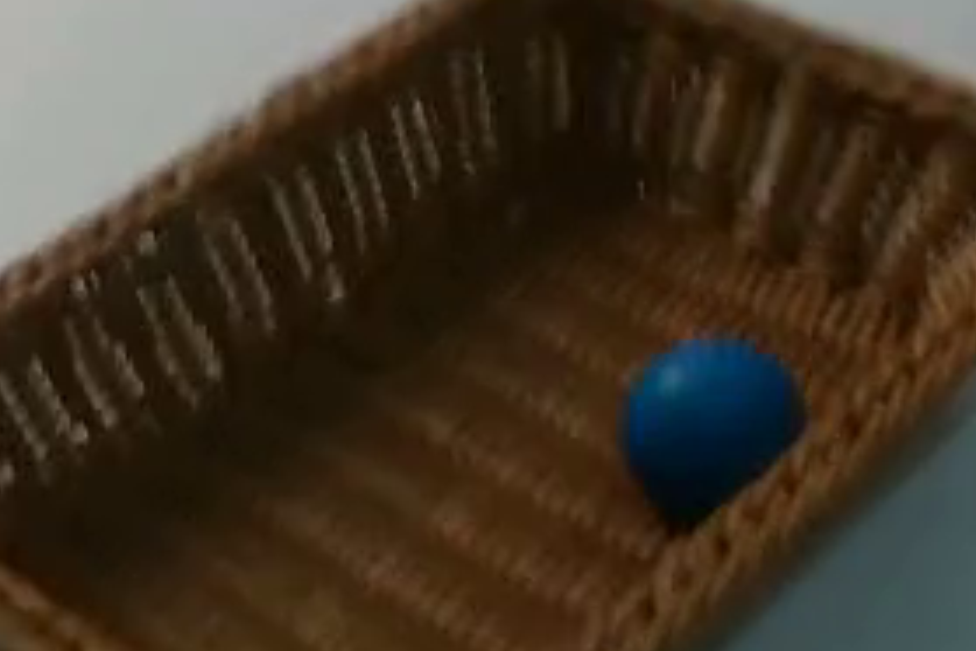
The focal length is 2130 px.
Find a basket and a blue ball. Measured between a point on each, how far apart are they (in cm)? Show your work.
Basket: pixel (257, 467), depth ~ 56.4 cm
Blue ball: pixel (715, 407), depth ~ 51.1 cm
Offset across the image ~ 11.0 cm
Depth offset = 56.4 - 51.1 = 5.3 cm
Straight-line distance = sqrt(offset across the image**2 + depth offset**2) = sqrt(11.0**2 + 5.3**2) = 12.2 cm
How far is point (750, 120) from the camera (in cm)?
60.2
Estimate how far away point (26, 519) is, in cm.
54.7
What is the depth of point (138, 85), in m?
0.70
